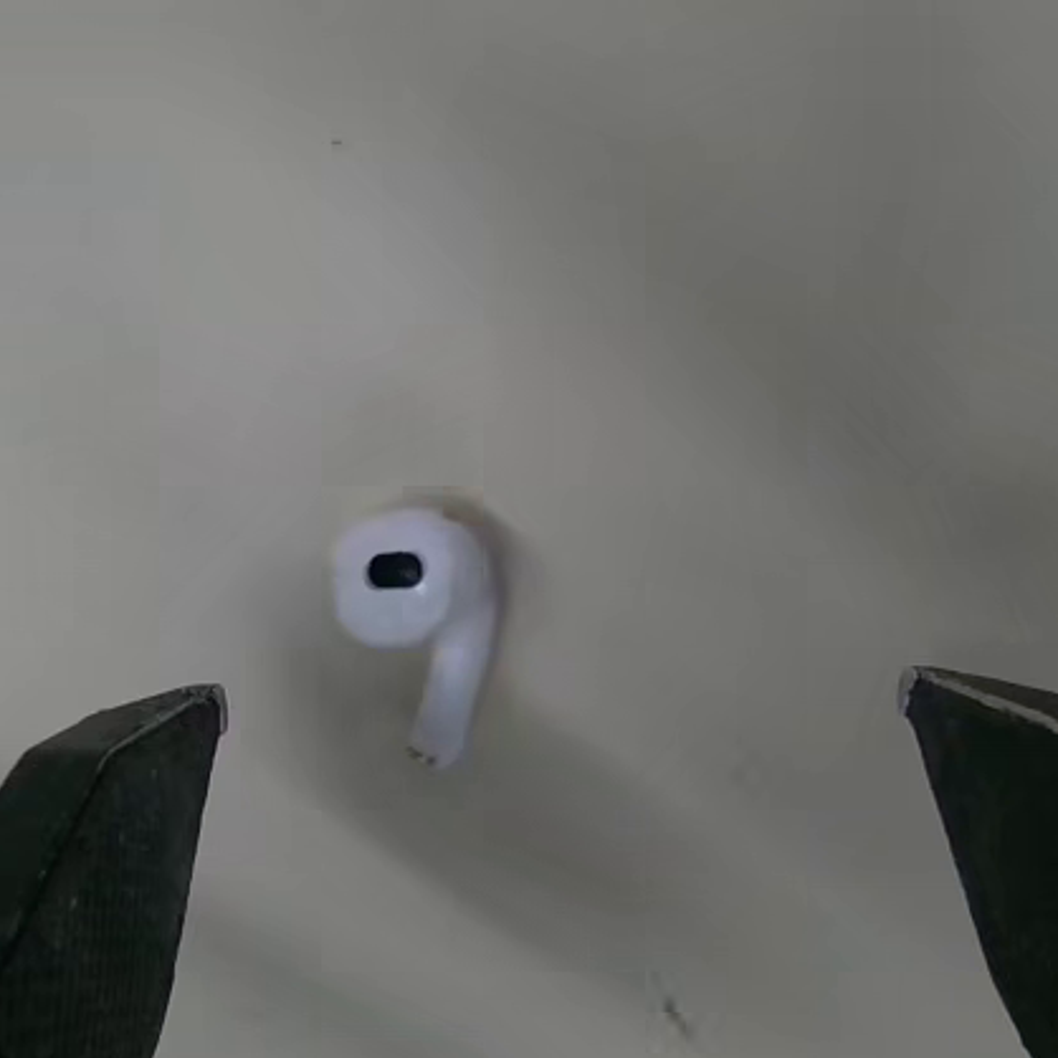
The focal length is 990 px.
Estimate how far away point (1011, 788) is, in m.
0.082
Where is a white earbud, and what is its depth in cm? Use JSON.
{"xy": [413, 580], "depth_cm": 12.4}
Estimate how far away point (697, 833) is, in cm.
13.5
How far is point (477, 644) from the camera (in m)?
0.126
